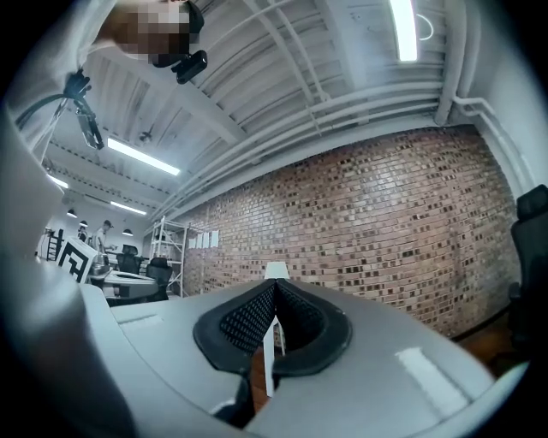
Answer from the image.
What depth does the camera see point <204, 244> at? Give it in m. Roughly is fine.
2.30 m
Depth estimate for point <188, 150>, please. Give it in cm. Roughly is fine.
204 cm
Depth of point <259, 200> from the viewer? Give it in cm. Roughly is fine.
184 cm
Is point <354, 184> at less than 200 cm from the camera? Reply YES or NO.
YES
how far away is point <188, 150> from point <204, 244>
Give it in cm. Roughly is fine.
183 cm
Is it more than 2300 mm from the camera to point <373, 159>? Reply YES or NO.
NO
